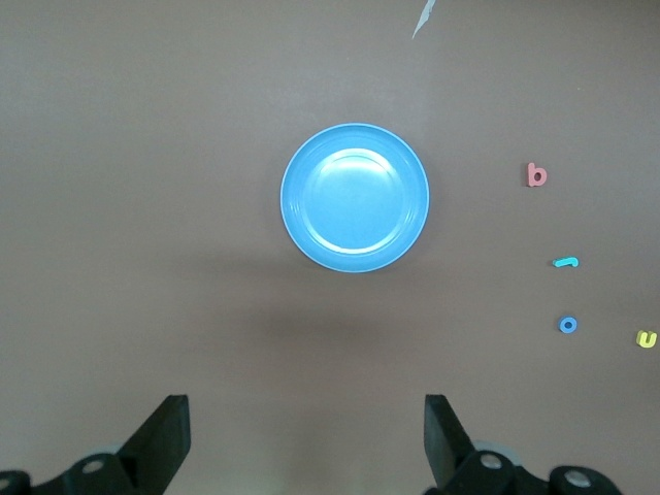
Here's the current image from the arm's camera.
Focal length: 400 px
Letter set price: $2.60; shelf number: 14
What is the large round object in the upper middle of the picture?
It is a blue plate.
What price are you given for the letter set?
$2.60
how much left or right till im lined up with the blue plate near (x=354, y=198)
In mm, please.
From here, 38 millimeters right.
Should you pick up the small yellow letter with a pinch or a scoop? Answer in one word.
Pinch
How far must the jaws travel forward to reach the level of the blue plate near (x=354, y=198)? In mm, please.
393 millimeters along the approach axis.
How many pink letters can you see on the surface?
Just one
